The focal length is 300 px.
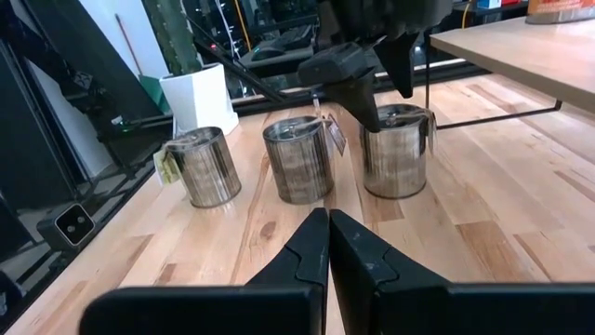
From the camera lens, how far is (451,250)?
0.891 ft

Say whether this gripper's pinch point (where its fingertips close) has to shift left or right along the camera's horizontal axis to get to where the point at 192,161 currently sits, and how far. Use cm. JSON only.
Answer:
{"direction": "left", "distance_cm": 14.7}

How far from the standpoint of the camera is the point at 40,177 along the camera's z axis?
6.741 feet

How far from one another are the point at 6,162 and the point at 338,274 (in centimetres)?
271.4

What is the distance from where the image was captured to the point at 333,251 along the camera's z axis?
8.9 centimetres

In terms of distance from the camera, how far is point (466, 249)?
26.9 cm

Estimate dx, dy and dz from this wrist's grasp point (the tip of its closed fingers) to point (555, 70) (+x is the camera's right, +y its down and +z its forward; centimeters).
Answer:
(17.3, -8.9, 10.7)

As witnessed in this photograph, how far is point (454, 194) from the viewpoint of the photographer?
1.111ft

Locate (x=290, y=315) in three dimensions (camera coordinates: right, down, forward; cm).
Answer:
(-0.1, 1.8, 3.6)

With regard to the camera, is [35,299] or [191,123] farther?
[191,123]

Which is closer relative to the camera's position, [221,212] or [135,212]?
[221,212]

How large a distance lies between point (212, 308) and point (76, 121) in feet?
9.349

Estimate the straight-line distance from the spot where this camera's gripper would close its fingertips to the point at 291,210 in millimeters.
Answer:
270

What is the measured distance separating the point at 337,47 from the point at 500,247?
0.225 meters

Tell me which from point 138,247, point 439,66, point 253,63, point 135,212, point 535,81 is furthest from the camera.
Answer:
point 253,63

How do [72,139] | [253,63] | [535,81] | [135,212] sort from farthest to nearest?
[72,139] > [253,63] > [135,212] > [535,81]

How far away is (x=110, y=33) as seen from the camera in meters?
2.365

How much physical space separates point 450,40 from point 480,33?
0.044 metres

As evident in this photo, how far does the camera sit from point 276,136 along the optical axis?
0.353 meters

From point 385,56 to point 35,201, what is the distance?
2659 mm

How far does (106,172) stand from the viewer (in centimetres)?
249.8

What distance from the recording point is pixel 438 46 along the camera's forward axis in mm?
390

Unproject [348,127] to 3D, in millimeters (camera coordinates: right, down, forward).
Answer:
(90, -76, 568)

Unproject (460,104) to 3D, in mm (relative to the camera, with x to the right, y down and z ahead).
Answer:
(297, -118, 558)

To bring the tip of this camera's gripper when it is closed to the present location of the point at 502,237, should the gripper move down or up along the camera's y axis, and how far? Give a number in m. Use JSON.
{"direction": "down", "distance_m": 0.044}

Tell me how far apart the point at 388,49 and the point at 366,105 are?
9.4 cm

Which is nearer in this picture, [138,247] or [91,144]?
[138,247]
